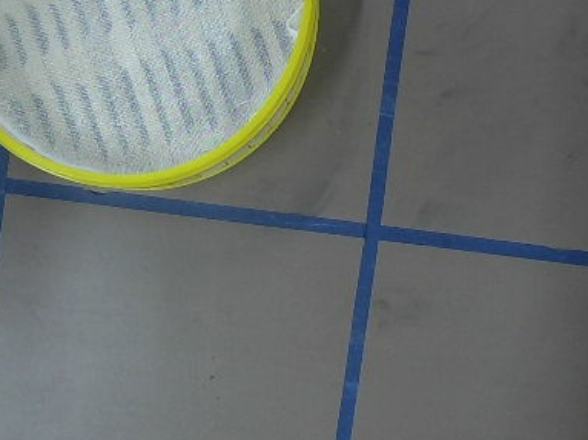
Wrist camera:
Q: I'd like the distance from the camera to pixel (550, 267). Give it in millimeters.
A: 467mm
Q: What is the distance between the camera and pixel (495, 272) (millimeters)?
A: 467mm
Q: Would pixel (584, 0) be more than 700mm from the camera in this shot?
A: no
Q: From this vantage point, how far off is pixel (95, 195) (millimeters)?
A: 466mm
Q: Depth estimate for pixel (37, 233), please. Give it in millimeters.
A: 467mm
Q: What is the distance between the camera and pixel (63, 45) (millimeters)?
A: 436mm
